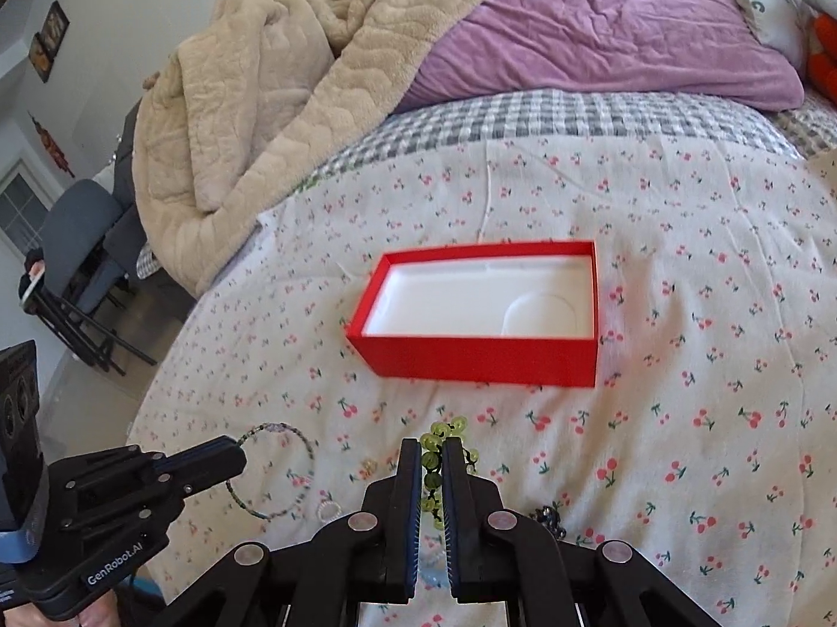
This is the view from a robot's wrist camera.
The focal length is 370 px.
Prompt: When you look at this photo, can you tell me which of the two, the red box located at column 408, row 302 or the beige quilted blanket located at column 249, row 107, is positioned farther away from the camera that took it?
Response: The beige quilted blanket is further away.

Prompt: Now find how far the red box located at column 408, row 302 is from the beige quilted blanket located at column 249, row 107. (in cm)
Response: I get 67.7 centimeters.

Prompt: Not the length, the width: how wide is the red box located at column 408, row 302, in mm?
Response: 107 millimeters

